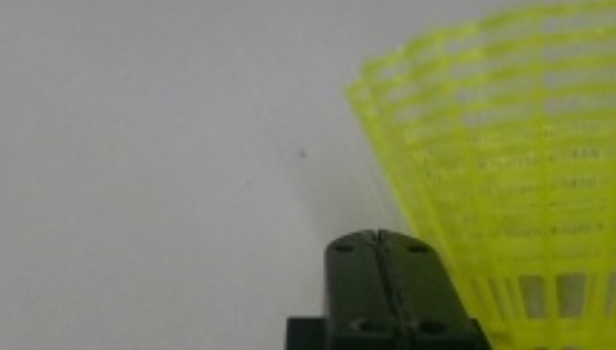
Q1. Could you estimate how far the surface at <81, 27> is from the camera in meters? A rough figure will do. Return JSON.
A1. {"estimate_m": 0.16}

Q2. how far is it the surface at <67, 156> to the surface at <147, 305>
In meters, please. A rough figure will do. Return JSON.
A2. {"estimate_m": 0.04}

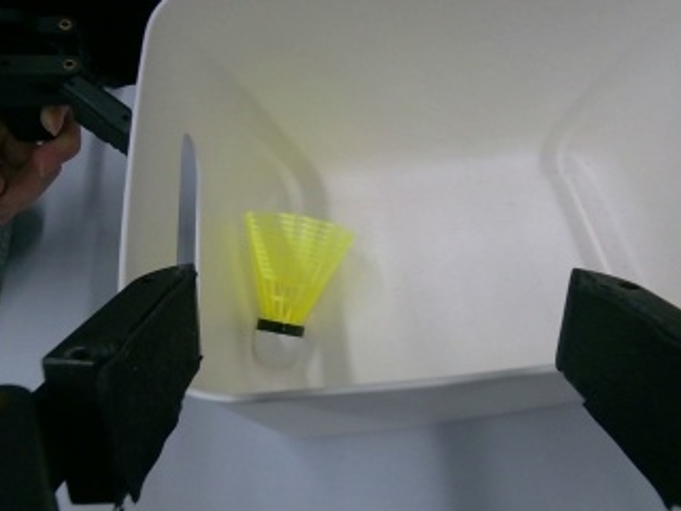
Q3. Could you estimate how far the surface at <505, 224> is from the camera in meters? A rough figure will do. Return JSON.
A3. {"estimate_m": 0.29}

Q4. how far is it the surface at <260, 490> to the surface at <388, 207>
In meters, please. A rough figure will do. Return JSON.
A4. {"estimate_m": 0.18}

